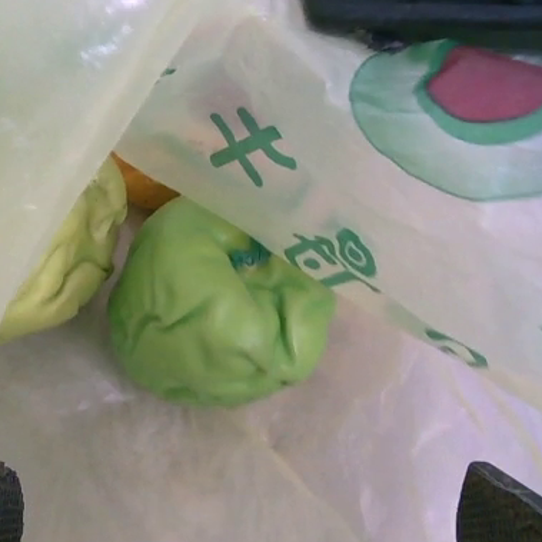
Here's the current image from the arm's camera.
To make the green fruit @ (220, 308)'s bounding box enclose the paler yellow-green fruit @ (70, 265) as well, do you extend it on the right or left side?
[A] left
[B] right
Answer:
[A] left
To keep the paler yellow-green fruit @ (70, 265) in view, which half of the photo should you cover, the left or right?
[A] right
[B] left
Answer:
[A] right
